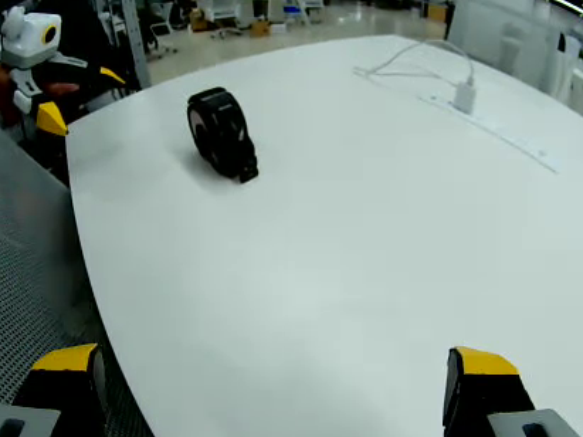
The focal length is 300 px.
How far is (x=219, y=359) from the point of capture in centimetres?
17.7

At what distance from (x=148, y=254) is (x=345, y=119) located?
29.2cm

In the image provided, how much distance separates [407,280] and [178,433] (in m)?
0.193

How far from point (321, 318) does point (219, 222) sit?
4.93 inches

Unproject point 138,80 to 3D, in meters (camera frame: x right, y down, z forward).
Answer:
(-0.619, -0.557, 1.012)

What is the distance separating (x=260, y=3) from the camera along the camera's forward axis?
344.4 cm

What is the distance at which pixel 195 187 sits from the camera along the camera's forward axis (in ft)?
0.972

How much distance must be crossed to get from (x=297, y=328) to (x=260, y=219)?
0.106 metres

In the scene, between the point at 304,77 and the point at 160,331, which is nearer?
the point at 160,331

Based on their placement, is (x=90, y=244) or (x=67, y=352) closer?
(x=67, y=352)

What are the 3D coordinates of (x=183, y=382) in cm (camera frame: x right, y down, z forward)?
(-6.8, 10.7, 16.5)

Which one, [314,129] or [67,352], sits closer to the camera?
[67,352]

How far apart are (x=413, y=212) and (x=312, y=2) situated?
4.691m

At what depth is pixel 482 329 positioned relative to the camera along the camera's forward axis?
0.589ft

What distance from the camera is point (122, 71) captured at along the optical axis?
95.7cm

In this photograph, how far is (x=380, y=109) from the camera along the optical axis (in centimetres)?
40.0

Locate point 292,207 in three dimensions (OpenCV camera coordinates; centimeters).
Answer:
(0.1, -0.9, 27.1)

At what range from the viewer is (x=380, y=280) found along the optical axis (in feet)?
0.711

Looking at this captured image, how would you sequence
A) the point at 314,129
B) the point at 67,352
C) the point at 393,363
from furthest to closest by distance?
the point at 314,129 > the point at 393,363 > the point at 67,352

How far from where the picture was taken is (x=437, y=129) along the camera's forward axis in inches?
14.39

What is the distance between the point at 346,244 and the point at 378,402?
126mm

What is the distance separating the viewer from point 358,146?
335 millimetres

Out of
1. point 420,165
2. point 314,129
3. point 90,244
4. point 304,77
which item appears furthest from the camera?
point 304,77
